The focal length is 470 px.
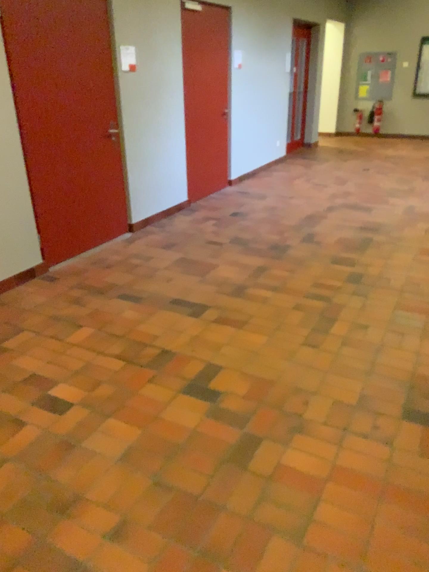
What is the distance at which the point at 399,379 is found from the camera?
8.10 feet

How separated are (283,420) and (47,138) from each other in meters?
2.82

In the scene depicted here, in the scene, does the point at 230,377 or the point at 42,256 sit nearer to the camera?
the point at 230,377

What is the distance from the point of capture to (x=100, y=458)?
1.99m

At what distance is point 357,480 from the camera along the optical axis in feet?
6.11

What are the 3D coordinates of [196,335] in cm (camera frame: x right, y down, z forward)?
(-11, 35, 292)

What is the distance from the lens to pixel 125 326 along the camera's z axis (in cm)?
304

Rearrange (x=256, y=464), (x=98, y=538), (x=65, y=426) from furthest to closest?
(x=65, y=426), (x=256, y=464), (x=98, y=538)

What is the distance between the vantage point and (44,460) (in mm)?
1992

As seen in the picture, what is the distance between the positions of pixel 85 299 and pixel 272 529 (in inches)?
87.6

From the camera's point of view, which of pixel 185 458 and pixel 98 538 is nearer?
pixel 98 538

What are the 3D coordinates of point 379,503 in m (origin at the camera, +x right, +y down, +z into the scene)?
(0.63, 0.84, 1.76)

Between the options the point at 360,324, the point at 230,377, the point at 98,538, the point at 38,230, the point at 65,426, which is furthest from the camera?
the point at 38,230

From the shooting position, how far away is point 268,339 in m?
2.86

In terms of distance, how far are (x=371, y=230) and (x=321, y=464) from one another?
327cm

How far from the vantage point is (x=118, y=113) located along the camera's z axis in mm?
4438

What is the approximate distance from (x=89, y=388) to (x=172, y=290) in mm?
1245

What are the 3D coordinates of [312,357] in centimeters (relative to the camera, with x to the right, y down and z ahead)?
(57, 45, 267)

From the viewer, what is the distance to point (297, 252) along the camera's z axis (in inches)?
166

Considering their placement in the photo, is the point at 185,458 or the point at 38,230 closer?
the point at 185,458

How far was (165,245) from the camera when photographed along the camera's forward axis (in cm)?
445

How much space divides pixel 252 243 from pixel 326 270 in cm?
88

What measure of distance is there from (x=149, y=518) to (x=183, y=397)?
71 cm
